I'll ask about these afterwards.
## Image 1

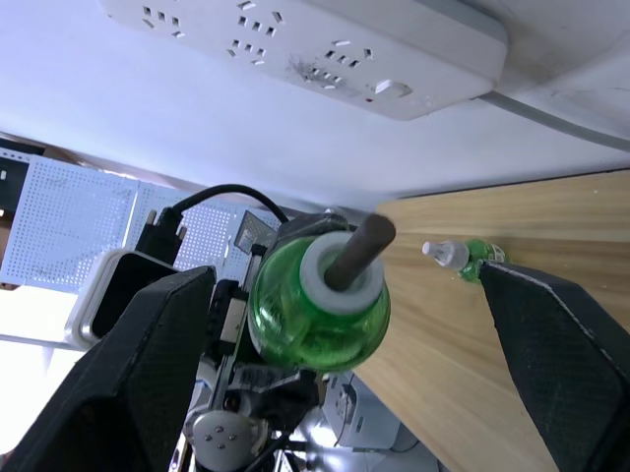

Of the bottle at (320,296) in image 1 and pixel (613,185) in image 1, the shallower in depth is the bottle at (320,296) in image 1.
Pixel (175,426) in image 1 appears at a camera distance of 3.0 inches.
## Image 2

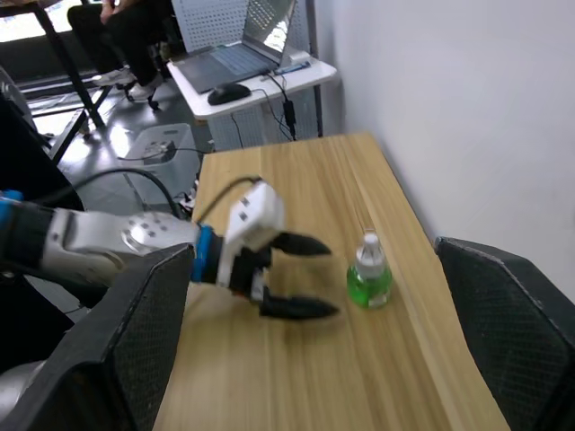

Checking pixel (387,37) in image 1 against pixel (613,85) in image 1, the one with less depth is pixel (387,37) in image 1.
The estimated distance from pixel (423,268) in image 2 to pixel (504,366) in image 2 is 12.3 inches.
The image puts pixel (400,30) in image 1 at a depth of 6.2 inches.
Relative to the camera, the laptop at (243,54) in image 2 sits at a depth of 43.6 inches.
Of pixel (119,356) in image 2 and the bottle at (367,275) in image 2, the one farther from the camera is the bottle at (367,275) in image 2.
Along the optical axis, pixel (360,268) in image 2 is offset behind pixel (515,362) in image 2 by 10.1 inches.
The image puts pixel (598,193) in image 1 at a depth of 11.5 inches.
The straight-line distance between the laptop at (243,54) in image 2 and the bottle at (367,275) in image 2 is 39.2 inches.
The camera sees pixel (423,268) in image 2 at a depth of 14.6 inches.
